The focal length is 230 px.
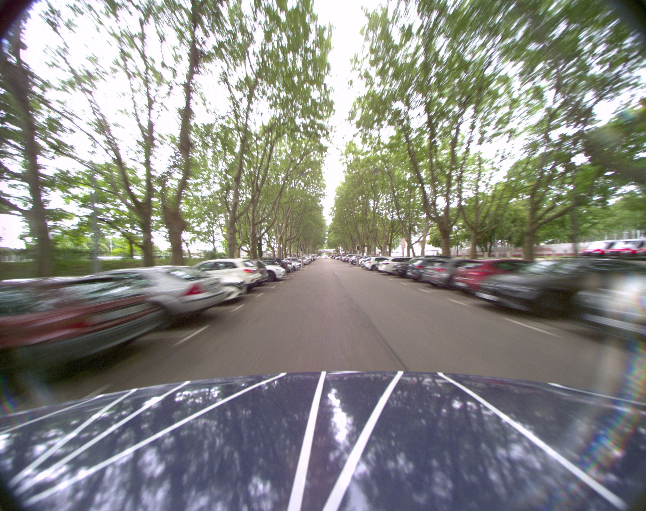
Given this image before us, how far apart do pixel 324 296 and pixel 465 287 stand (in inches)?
208

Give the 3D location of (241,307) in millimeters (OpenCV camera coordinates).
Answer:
(-2870, 1719, 7861)

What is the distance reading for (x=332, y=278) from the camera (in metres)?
16.9

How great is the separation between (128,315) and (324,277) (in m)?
14.1

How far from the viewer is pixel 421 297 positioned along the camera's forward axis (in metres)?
9.13

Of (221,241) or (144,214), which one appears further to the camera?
(221,241)

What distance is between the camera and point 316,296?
963cm

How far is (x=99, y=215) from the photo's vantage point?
59.0 ft

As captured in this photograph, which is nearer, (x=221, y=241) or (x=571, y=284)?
(x=571, y=284)

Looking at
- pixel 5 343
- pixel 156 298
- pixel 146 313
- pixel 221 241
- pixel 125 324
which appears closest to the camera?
pixel 5 343

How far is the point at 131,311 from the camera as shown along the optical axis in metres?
3.75

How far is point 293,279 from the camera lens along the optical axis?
17163 mm

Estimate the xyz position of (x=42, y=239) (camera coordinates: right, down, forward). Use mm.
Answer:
(-14791, -985, 11906)

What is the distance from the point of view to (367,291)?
34.2 ft

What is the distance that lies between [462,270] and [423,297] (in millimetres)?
1817

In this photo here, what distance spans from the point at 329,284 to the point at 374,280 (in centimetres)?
369

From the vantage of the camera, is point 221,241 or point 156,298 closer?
point 156,298

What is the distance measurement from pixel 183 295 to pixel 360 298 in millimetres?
5905

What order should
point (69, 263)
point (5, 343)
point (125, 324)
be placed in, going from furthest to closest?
point (69, 263), point (125, 324), point (5, 343)

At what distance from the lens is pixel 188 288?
17.5ft

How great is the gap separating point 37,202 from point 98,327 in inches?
587

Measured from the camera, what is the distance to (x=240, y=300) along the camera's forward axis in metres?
9.27

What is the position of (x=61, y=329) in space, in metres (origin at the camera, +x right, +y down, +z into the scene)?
(-3.31, 0.90, 2.85)
